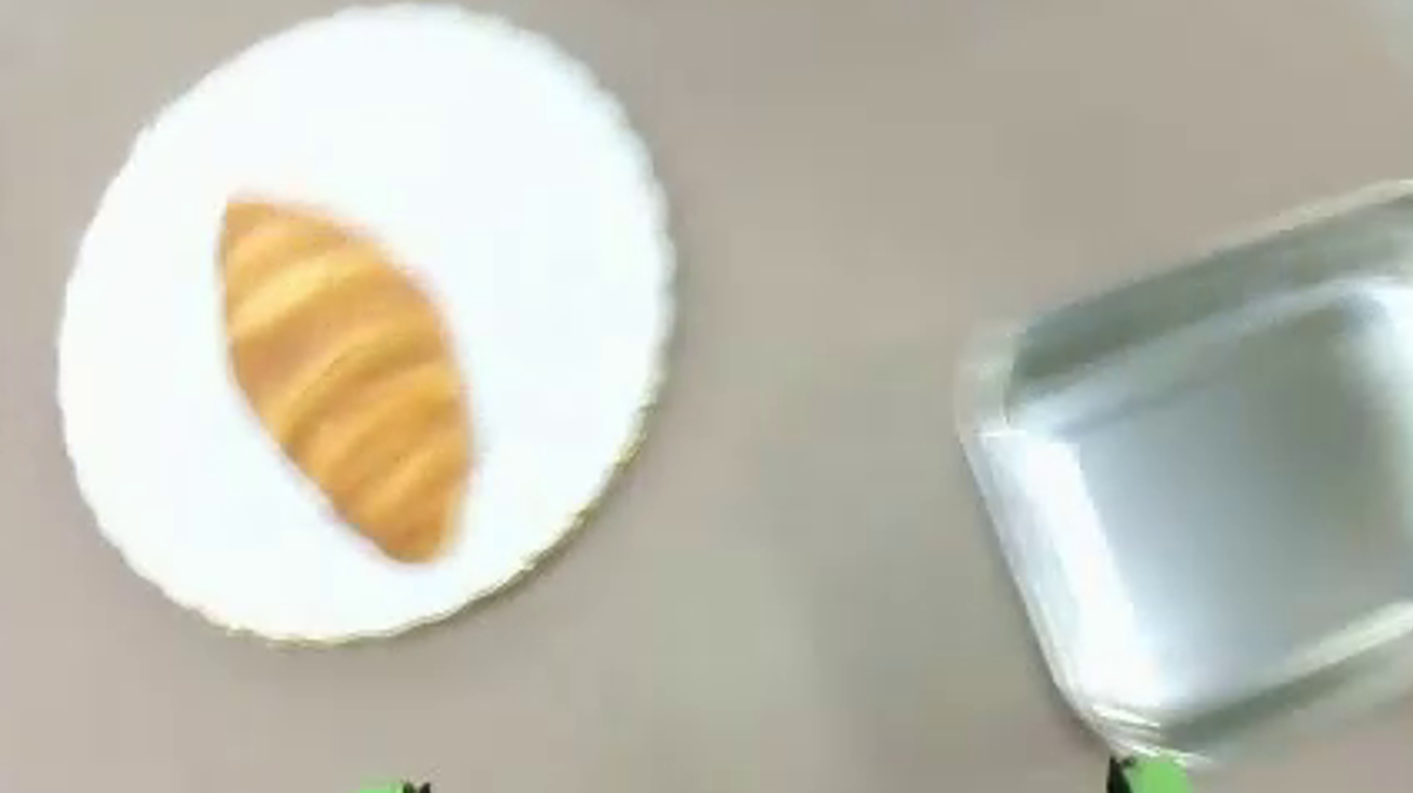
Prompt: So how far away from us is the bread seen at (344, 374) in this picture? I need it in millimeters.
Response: 345

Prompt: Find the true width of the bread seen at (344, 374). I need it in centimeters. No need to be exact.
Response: 7

